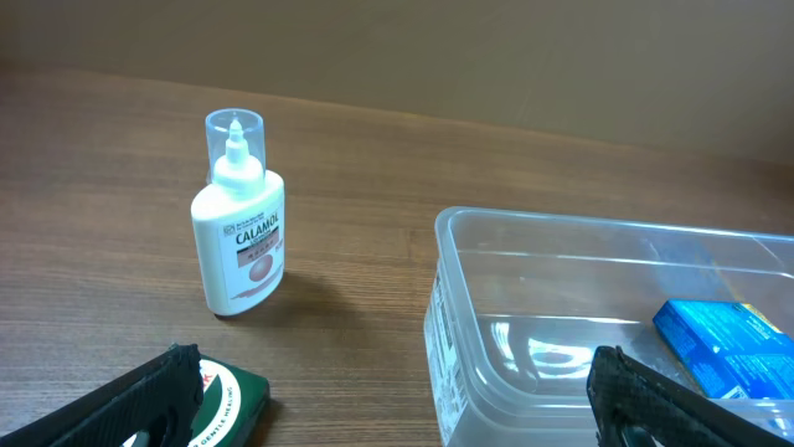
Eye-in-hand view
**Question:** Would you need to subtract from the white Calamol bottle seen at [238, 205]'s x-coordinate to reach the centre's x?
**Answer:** no

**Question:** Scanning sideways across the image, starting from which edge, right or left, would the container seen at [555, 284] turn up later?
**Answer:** left

